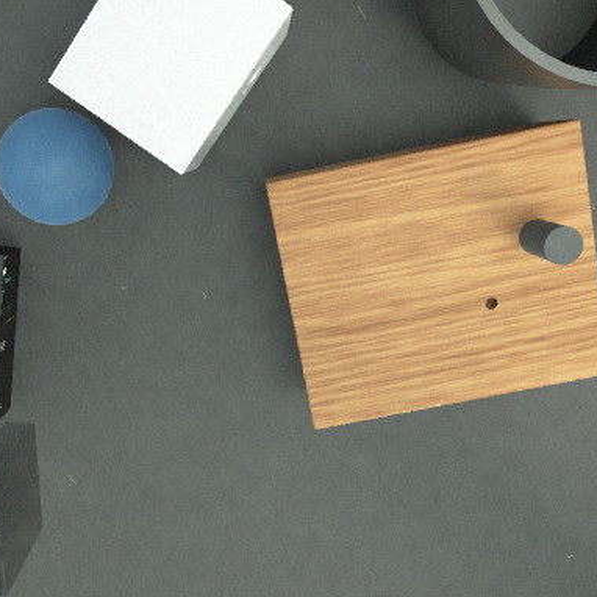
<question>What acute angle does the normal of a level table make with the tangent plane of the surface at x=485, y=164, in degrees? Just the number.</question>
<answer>90</answer>
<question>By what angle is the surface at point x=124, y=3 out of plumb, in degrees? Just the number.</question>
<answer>90</answer>
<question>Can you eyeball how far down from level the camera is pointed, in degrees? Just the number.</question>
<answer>78</answer>
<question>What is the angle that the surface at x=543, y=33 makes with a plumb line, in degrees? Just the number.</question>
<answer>90</answer>
